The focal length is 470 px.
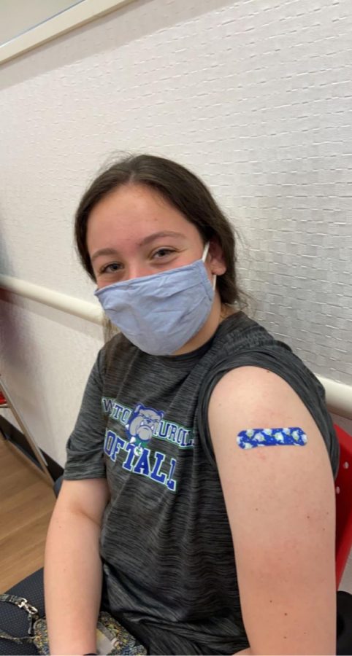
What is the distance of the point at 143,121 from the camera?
3.51 ft

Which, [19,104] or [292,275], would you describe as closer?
[292,275]

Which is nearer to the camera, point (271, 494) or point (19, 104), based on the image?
point (271, 494)

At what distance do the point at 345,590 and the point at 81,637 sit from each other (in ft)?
1.91

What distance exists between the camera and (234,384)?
0.66m

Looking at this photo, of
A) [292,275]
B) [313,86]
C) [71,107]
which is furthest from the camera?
[71,107]

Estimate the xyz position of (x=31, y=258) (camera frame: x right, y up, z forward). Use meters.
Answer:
(-0.52, 0.25, 1.71)

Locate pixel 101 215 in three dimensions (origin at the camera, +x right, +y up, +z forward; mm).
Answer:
(-125, 191, 797)

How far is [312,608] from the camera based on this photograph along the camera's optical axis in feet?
1.86

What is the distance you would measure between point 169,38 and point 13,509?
6.51 ft

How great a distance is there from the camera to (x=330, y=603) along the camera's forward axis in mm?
580

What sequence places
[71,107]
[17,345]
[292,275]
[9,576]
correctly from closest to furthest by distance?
[292,275], [71,107], [9,576], [17,345]

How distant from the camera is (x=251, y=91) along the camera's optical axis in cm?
83

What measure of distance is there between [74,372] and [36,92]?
947 mm

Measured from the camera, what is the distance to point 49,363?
6.36 ft

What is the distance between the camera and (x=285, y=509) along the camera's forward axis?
0.57 meters

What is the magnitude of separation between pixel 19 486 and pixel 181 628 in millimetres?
1685

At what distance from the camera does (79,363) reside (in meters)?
1.72

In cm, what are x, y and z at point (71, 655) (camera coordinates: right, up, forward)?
(-19, -58, 83)

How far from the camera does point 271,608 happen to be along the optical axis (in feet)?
1.92

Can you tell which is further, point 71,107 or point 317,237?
point 71,107

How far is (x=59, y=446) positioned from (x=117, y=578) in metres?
1.27

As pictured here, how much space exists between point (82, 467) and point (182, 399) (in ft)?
1.23
